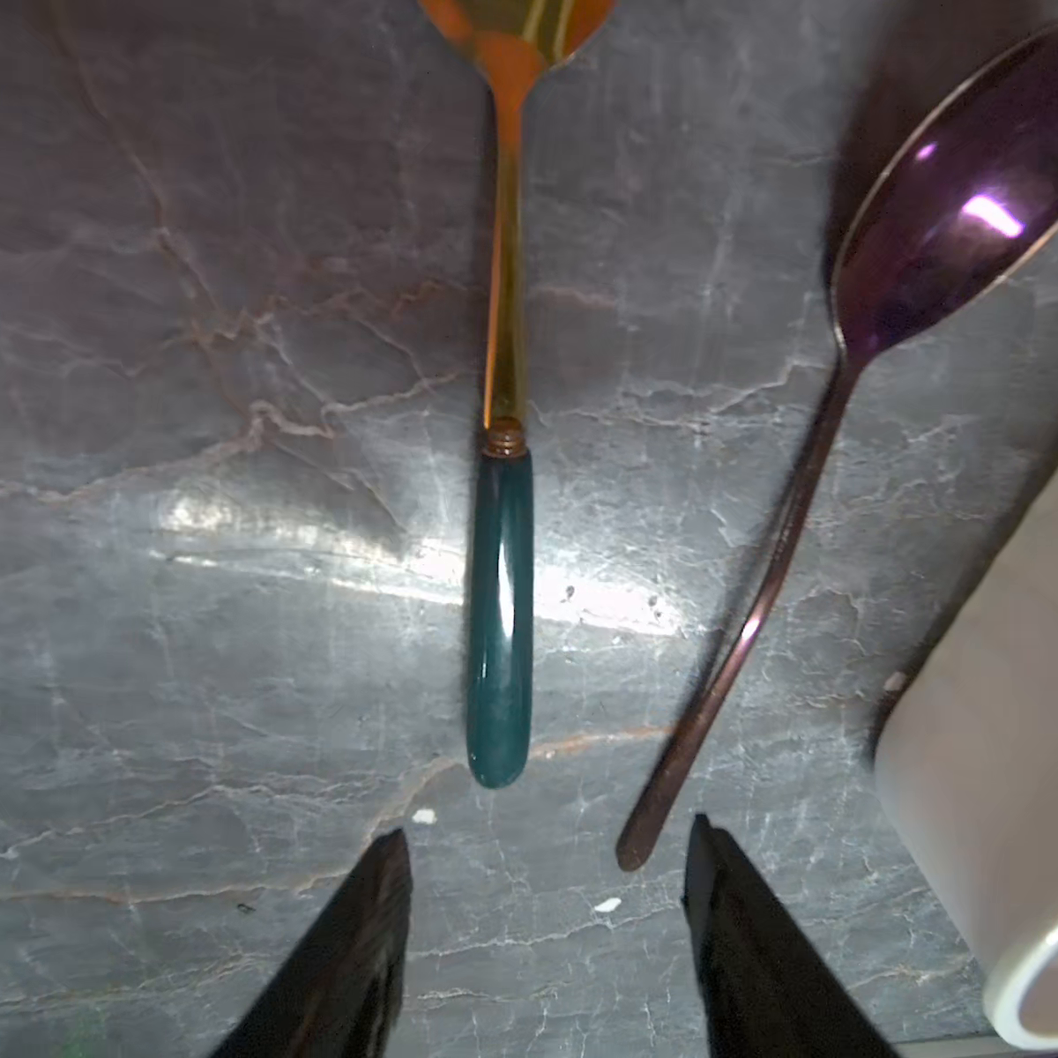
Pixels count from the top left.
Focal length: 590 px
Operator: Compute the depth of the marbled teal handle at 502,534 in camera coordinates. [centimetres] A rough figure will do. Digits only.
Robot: 12
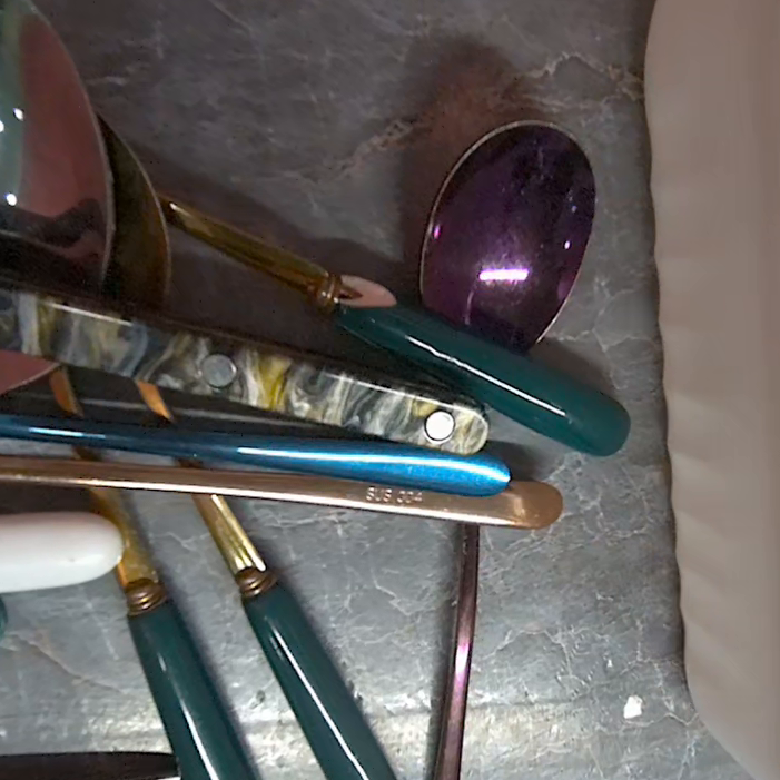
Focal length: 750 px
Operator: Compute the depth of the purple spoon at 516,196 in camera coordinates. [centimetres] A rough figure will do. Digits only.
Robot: 15
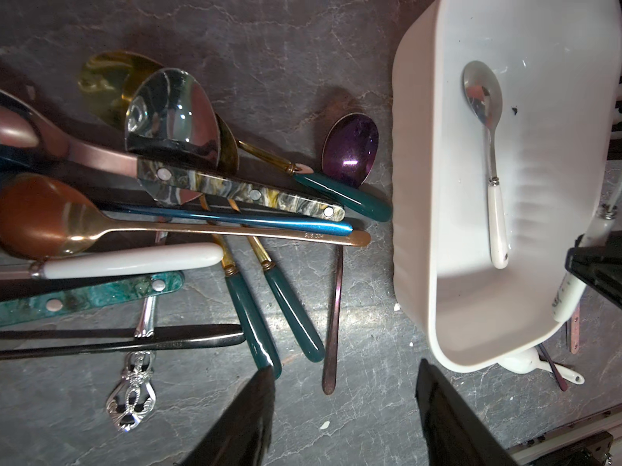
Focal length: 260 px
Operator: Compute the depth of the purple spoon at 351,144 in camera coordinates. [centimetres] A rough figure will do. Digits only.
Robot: 17
